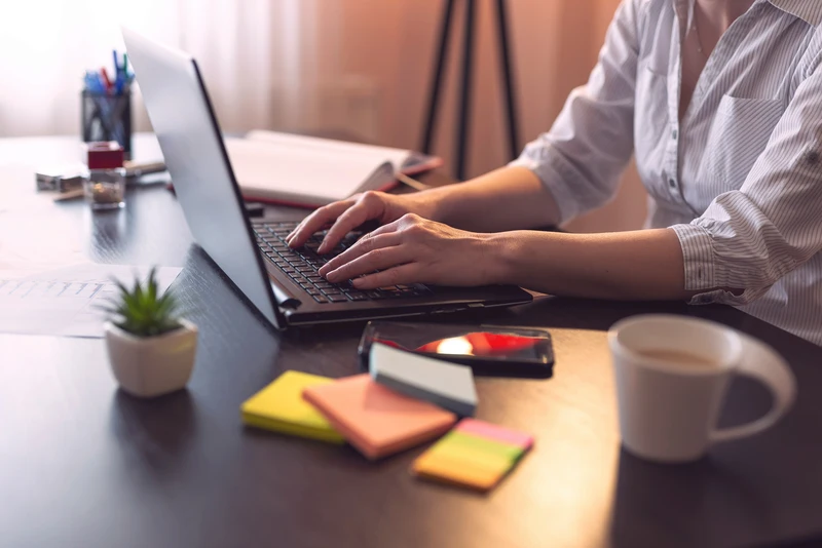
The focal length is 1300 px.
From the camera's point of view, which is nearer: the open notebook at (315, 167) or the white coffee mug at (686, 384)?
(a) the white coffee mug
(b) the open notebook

a

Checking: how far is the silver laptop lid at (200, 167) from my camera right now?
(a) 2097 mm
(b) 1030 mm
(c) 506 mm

b

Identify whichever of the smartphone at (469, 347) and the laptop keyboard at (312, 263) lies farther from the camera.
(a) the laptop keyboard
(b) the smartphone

a

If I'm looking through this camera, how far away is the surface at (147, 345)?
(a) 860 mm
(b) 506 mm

a

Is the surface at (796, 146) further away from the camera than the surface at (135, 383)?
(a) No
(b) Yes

b

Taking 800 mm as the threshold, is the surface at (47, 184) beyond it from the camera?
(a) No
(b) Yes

b

